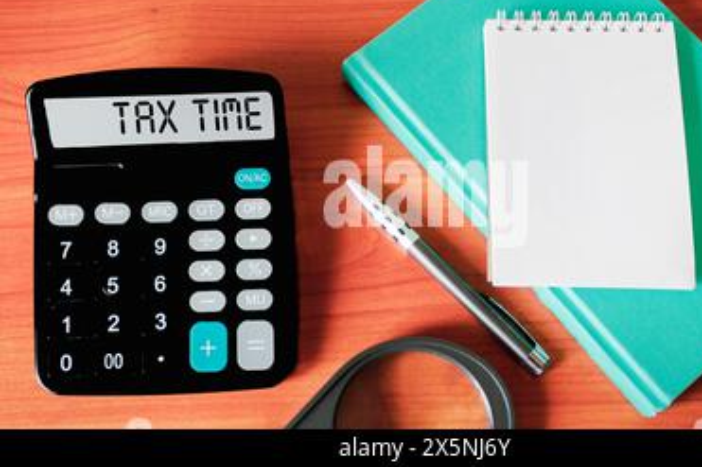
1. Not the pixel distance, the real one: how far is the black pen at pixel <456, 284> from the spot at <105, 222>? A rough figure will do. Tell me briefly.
Close to 171 millimetres.
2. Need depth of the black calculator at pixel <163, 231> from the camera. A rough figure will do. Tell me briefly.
The black calculator at pixel <163, 231> sits about 630 millimetres away.
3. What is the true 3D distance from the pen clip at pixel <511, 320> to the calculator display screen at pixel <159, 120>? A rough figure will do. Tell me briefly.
Straight line: 197 millimetres.
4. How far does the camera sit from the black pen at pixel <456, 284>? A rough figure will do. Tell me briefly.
642 millimetres.
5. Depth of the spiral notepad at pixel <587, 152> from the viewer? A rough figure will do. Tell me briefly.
I'd estimate 649 millimetres.
